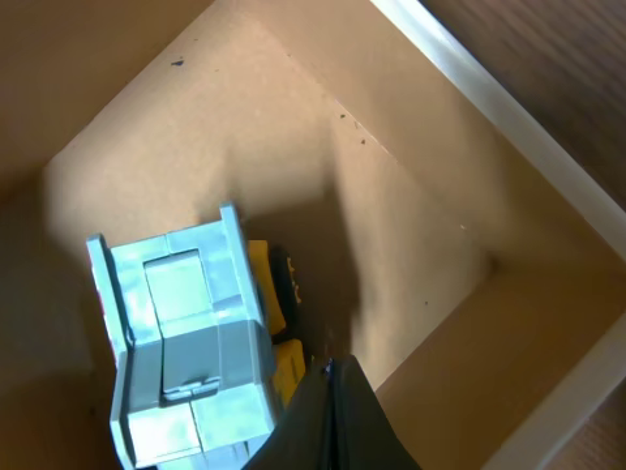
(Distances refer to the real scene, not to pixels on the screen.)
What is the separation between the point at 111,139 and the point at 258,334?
0.125m

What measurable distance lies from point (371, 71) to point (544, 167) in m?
0.066

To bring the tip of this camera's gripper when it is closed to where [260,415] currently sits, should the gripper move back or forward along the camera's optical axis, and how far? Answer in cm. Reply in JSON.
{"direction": "forward", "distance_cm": 2.2}

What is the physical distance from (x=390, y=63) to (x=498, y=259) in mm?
109

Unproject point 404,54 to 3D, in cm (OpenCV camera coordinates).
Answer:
(2.4, -4.8, 11.1)

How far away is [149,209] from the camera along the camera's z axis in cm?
19.5

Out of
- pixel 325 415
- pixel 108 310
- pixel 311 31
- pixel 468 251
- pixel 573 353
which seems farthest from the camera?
pixel 468 251

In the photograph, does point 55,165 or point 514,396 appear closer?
point 514,396

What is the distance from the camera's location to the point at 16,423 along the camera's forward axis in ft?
0.634

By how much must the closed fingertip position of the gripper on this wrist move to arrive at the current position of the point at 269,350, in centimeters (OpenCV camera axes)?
(-1.7, 0.1, 3.6)

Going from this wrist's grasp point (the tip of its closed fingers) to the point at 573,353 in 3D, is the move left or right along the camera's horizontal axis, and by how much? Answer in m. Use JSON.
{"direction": "right", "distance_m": 0.063}

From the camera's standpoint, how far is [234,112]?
195 mm

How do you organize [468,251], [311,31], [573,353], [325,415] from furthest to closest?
[468,251] → [311,31] → [573,353] → [325,415]

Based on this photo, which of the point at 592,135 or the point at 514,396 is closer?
the point at 514,396

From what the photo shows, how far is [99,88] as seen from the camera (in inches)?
7.16

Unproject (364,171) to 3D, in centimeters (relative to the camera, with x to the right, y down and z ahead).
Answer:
(2.4, -2.9, 19.5)

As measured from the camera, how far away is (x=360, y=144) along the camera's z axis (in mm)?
195

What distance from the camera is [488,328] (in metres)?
0.155

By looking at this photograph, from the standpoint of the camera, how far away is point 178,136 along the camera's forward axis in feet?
0.640

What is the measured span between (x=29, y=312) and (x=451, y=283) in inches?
7.60

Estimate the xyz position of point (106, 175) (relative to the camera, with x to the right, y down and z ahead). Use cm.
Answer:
(-9.4, -2.7, 19.5)

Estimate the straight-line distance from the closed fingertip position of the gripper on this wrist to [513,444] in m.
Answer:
0.047

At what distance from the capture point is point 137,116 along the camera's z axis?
7.69 inches

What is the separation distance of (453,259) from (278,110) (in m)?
0.106

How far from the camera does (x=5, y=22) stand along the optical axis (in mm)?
126

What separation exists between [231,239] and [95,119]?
0.370 feet

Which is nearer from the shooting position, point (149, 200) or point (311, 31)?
point (311, 31)
